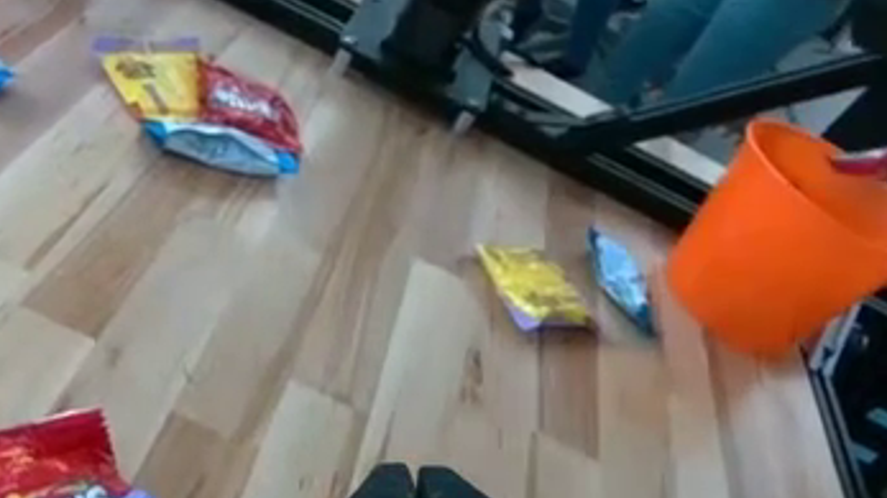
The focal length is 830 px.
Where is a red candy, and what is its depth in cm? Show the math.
Location: (246, 105)
Endpoints: (204, 91), (298, 124)
Span in the image = √((298 − 204)² + (124 − 91)²) = 100 px
Physical span ≈ 6.7 cm
Distance from the camera = focal length × physical span ÷ span in the image = 830 × 6.7 ÷ 100 = 55.6 cm
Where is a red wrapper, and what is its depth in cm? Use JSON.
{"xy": [1, 494], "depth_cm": 30.2}
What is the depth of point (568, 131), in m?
0.66
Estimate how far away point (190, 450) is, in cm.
35.9
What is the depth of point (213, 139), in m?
0.50
